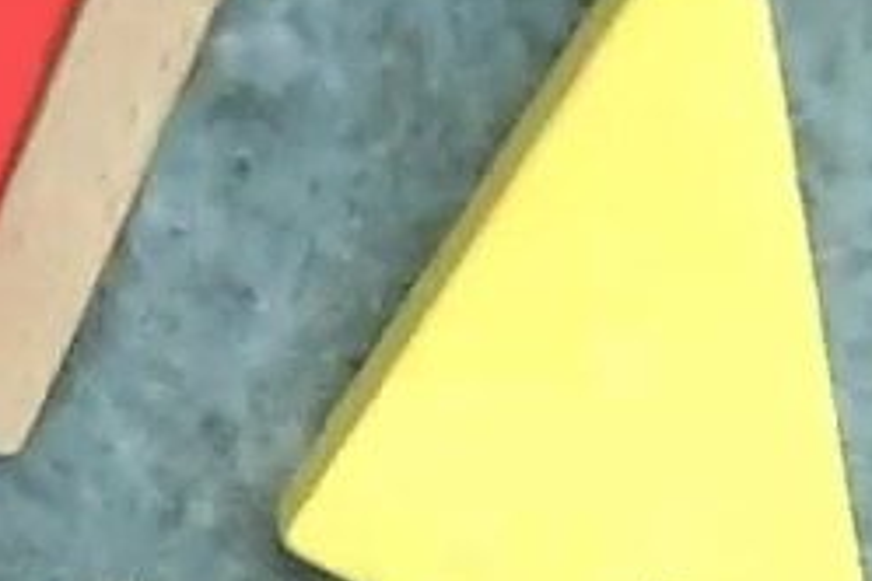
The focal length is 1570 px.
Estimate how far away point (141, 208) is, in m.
0.139
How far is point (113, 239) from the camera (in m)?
0.131
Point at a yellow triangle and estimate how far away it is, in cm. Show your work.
Pixel: (583, 428)
Edges: (353, 387), (816, 313)
Size in pixels = √((816 − 353)² + (387 − 313)²) = 469 px
True size ≈ 4.0 cm
Depth = focal length × true size ÷ size in pixels = 1570 × 4.0 ÷ 469 = 13.4 cm
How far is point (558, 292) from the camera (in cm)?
13.3
